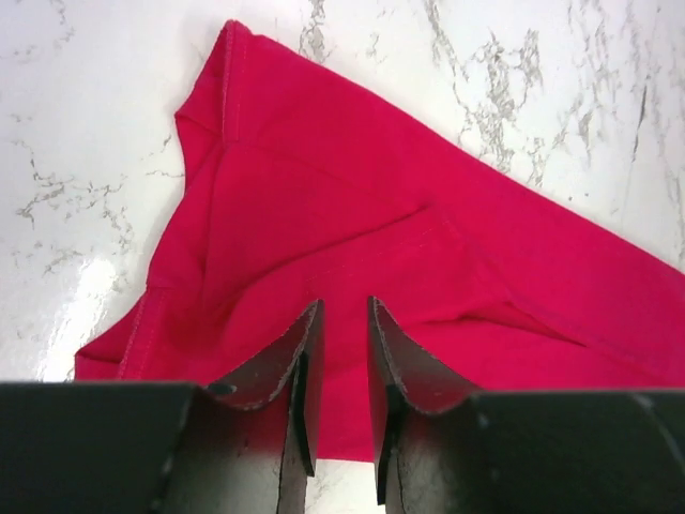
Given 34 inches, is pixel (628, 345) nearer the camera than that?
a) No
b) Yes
b) Yes
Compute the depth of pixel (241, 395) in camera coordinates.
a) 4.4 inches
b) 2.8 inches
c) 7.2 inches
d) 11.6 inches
b) 2.8 inches
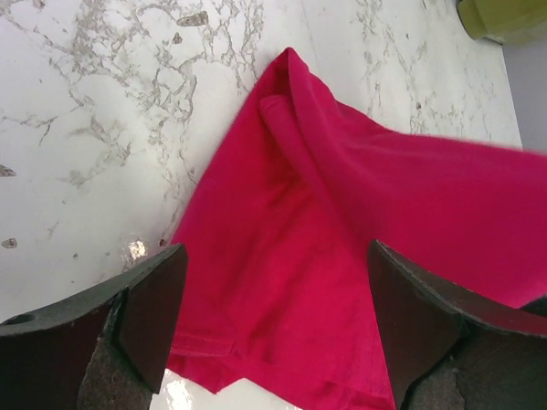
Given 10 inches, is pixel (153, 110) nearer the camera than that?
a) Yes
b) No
a) Yes
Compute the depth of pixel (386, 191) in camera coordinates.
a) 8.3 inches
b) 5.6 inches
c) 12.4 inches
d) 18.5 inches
a) 8.3 inches
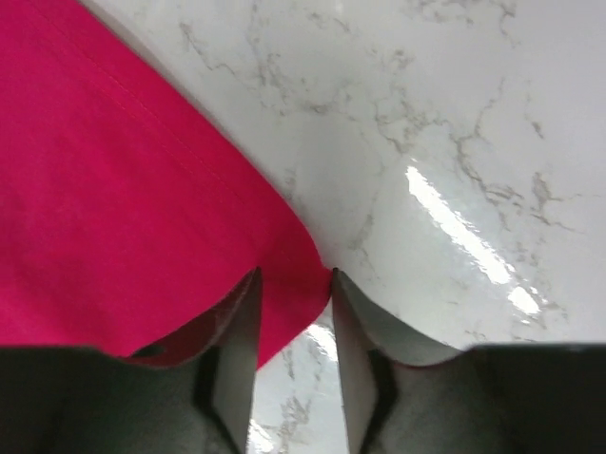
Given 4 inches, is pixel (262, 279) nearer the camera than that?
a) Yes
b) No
b) No
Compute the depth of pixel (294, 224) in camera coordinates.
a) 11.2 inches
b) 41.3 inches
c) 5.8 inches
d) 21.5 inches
c) 5.8 inches
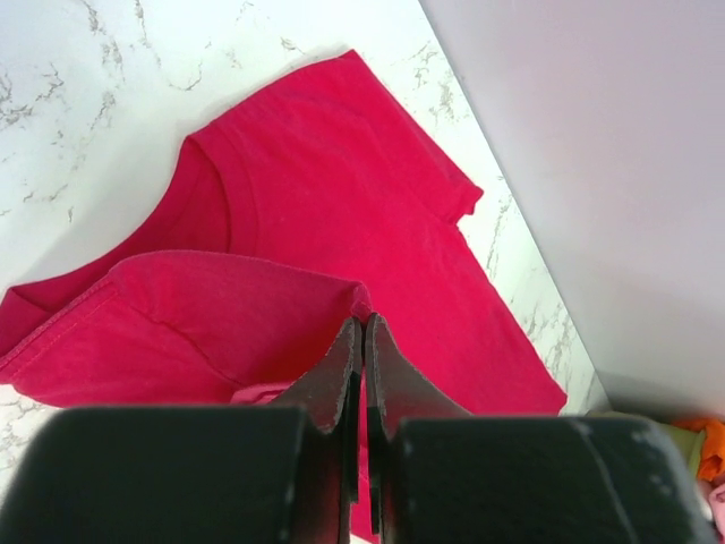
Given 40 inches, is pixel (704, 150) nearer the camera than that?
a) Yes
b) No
a) Yes
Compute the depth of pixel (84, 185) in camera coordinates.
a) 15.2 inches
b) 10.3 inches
b) 10.3 inches
